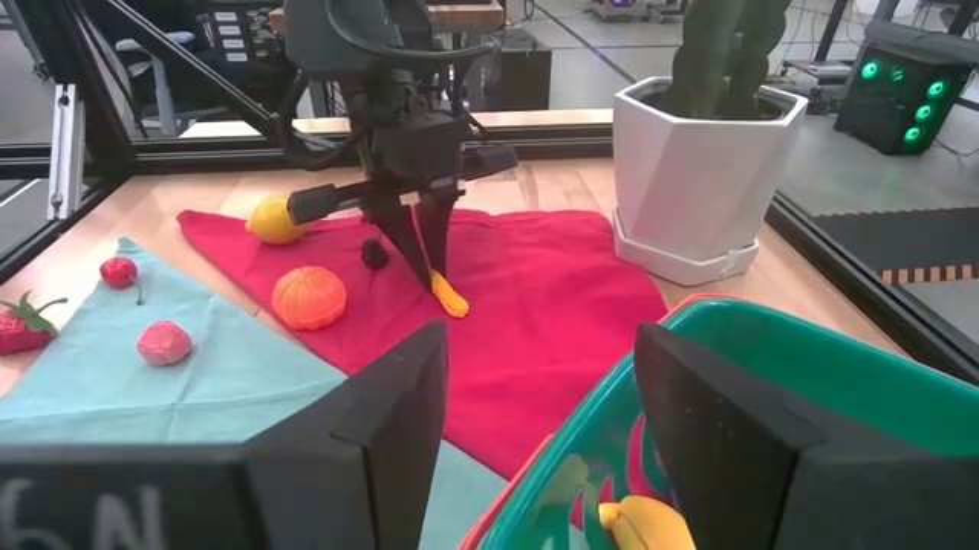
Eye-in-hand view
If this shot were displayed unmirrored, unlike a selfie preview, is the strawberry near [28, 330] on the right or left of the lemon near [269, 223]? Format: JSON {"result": "left"}
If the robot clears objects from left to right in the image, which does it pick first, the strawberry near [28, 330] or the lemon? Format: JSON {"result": "the strawberry"}
